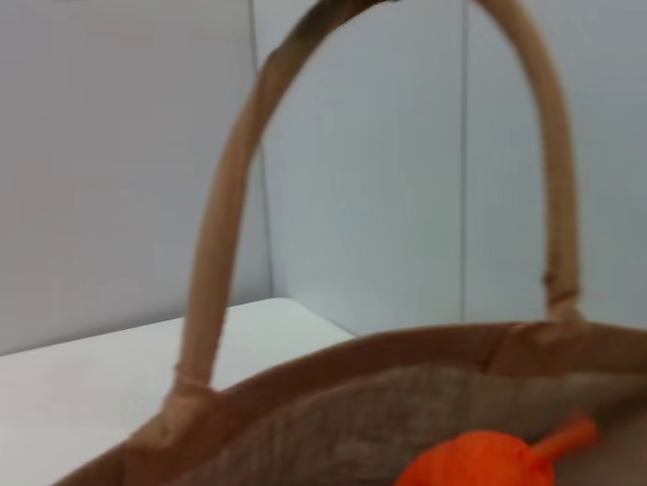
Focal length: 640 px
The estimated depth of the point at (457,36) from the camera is 503 mm.
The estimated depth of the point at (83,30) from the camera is 706 mm.
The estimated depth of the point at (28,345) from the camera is 740 mm.
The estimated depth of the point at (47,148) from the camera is 710 mm.
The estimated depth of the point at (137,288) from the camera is 794 mm.
